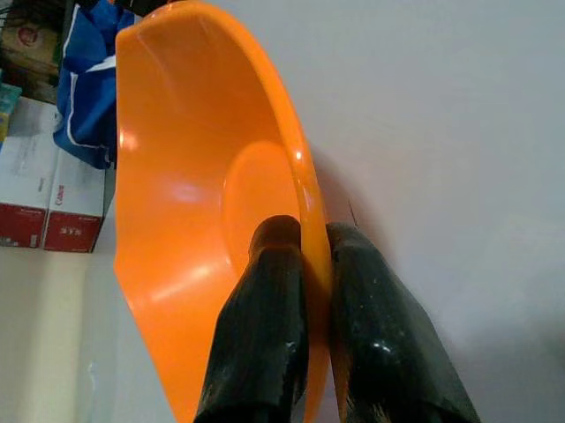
(1) Farther one, the spot at pixel (170, 196) or the spot at pixel (416, 116)?
Solution: spot at pixel (170, 196)
(2) Find the depth of the spot at pixel (416, 60). Give it in centimetres. Number only.
Solution: 12.0
(3) The spot at pixel (272, 159) is how far from the camera (centimetres)? Number only.
Solution: 16.4
(4) Would the spot at pixel (271, 261) be more than 4 cm from the camera in this shot?
Solution: Yep.
(5) what is distance between the spot at pixel (130, 304) and the spot at pixel (416, 116)
Give it in centimetres. Number only.
Solution: 19.6
(6) Of the spot at pixel (130, 304) and the spot at pixel (94, 102), which is a longer way from the camera?
Solution: spot at pixel (94, 102)
(7) The spot at pixel (170, 196) is how far from the spot at pixel (271, 261) (centimetres)? Number only.
Solution: 16.6
